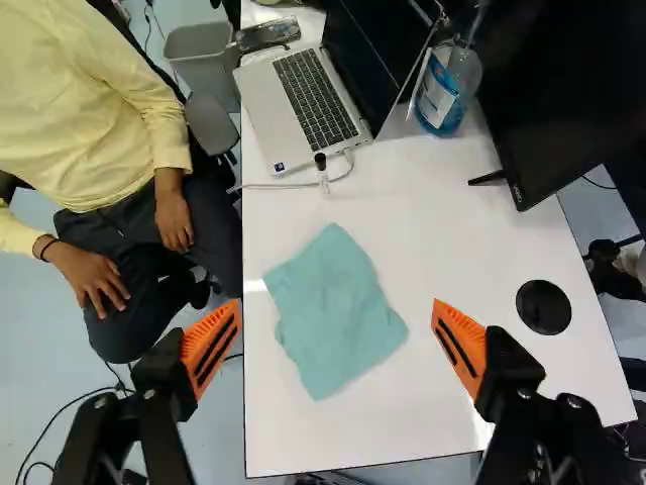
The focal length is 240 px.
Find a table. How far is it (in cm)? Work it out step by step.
Location: (444, 232)
Endpoints: (243, 292), (591, 286)
Span in the image = √((591 − 243)² + (292 − 286)²) = 348 px
Actual span ≈ 60.0 cm
Depth = focal length × actual span / span in the image = 240 × 60.0 / 348 = 41.4 cm
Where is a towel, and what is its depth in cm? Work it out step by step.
Location: (333, 314)
Endpoints: (296, 252), (364, 371)
Span in the image = √((364 − 296)² + (371 − 252)²) = 137 px
Actual span ≈ 22.6 cm
Depth = focal length × actual span / span in the image = 240 × 22.6 / 137 = 39.6 cm
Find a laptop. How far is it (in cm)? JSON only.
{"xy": [314, 101], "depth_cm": 52.4}
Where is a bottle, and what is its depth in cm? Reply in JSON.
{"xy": [441, 99], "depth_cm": 43.1}
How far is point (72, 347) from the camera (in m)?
1.187
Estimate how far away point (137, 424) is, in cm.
9.6
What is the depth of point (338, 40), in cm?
51.9
